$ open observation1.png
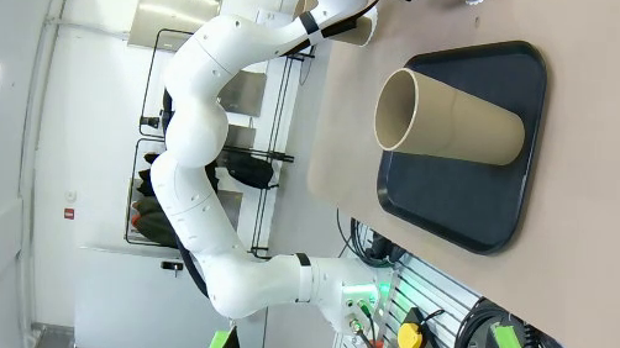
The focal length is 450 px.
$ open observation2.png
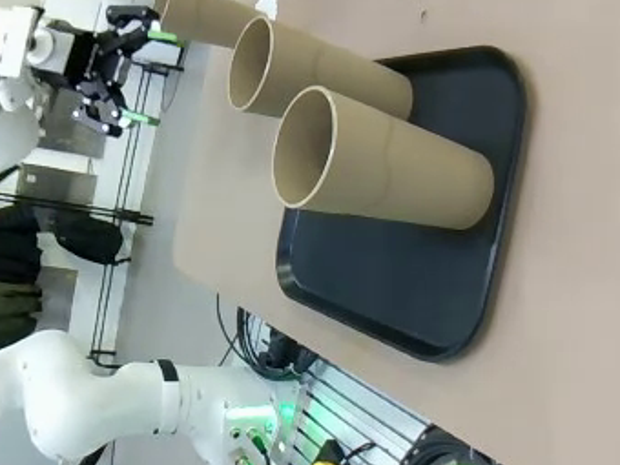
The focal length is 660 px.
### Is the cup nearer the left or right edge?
Left

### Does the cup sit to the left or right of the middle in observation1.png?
Right

